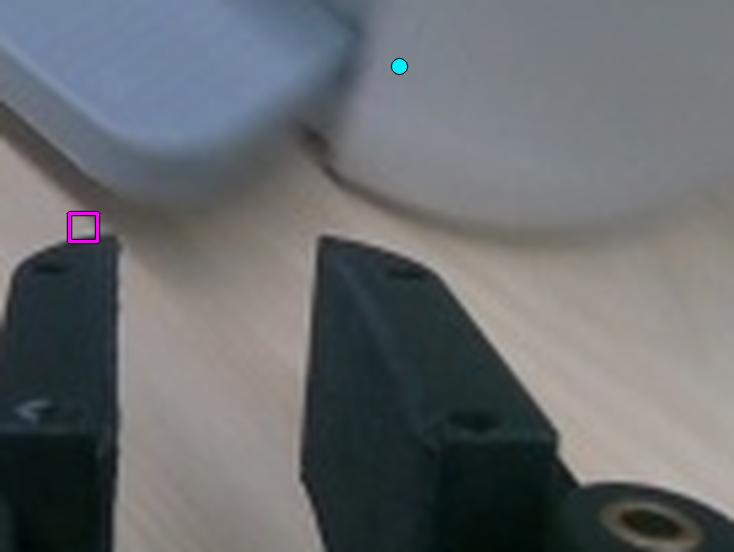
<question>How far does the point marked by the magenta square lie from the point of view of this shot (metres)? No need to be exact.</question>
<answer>0.17 meters.</answer>
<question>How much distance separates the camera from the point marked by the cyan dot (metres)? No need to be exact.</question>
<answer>0.15 meters.</answer>
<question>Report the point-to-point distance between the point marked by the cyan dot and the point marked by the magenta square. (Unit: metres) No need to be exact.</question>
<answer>0.05 meters.</answer>
